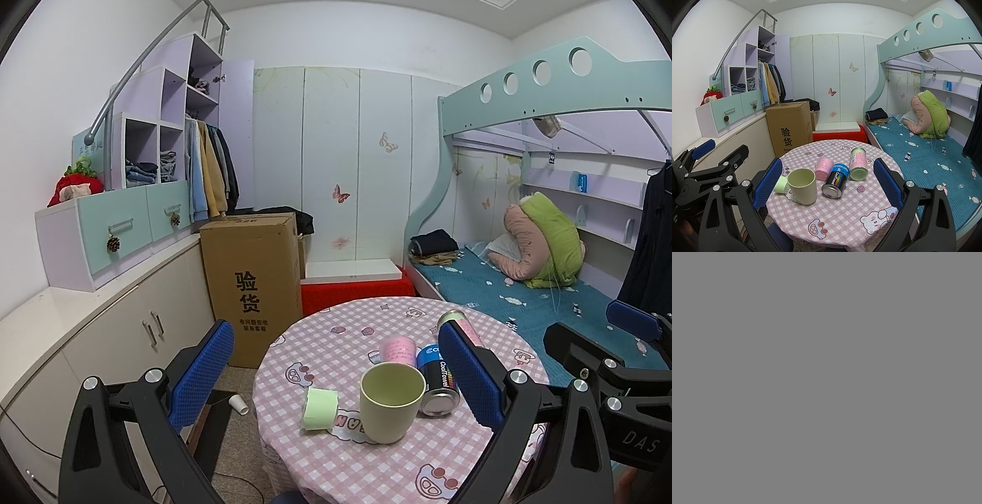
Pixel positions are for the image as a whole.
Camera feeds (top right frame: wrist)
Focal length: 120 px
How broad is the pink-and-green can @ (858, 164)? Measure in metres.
0.065 metres
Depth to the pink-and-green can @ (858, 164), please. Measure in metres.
0.393 metres
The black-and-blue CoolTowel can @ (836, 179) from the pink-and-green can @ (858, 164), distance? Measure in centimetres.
10.2 centimetres
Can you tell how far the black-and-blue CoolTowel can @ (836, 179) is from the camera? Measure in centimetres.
33.7 centimetres
